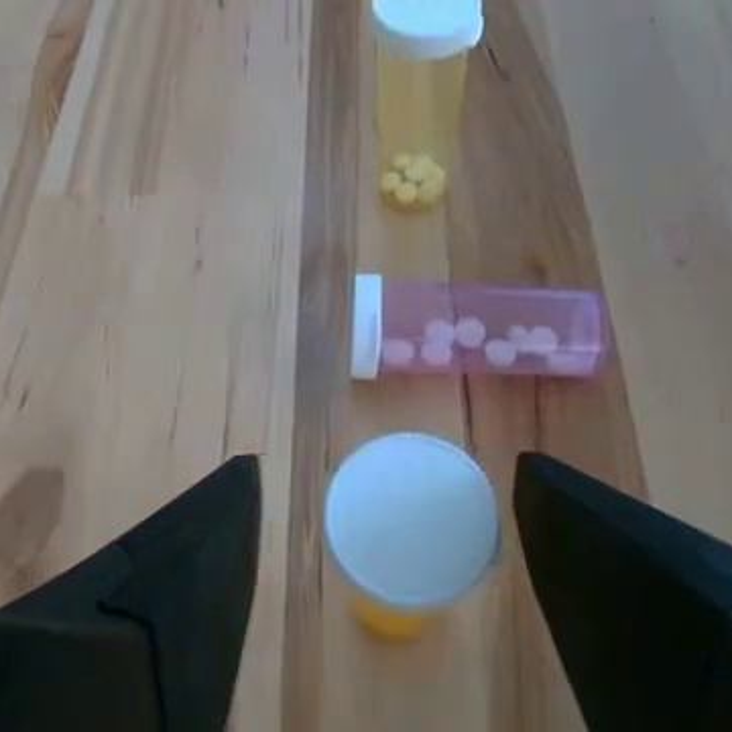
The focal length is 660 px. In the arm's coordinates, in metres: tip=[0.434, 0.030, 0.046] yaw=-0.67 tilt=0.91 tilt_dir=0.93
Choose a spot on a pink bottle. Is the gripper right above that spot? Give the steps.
Pink bottle: pixel (434, 326)
Where the gripper would land: (399, 478)
Error right in the picture: about 0.014 m
Error up in the picture: about 0.061 m
Picture right, in the arm's axes = (cos(yaw), sin(yaw)) = (cos(-0.67), sin(-0.67)) = (0.784, -0.621)
Picture up, in the arm's axes = (-sin(yaw), cos(yaw)) = (0.621, 0.784)
Move = error right * picture right + error up * picture up = 0.014 * (0.784, -0.621) + 0.061 * (0.621, 0.784) = (0.049, 0.039) m
Target = tip + move = (0.434, 0.030) + (0.049, 0.039) = (0.483, 0.069) m
Distance to move = sqrt(0.049^2 + 0.039^2) = 0.063 m
Lined up (within 0.02 m)? 0.063 >= 0.02, so no
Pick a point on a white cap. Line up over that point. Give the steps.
White cap: pixel (411, 511)
Where the gripper would land: (399, 478)
Error right in the picture: about 0.001 m
Error up in the picture: about -0.009 m
Picture right, in the arm's axes = (cos(yaw), sin(yaw)) = (cos(-0.67), sin(-0.67)) = (0.784, -0.621)
Picture up, in the arm's axes = (-sin(yaw), cos(yaw)) = (0.621, 0.784)
Move = error right * picture right + error up * picture up = 0.001 * (0.784, -0.621) + (-0.009) * (0.621, 0.784) = (-0.005, -0.008) m
Target = tip + move = (0.434, 0.030) + (-0.005, -0.008) = (0.429, 0.022) m
Distance to move = sqrt((-0.005)^2 + (-0.008)^2) = 0.009 m
Lined up already (within 0.02 m)? 0.009 < 0.02, so yes
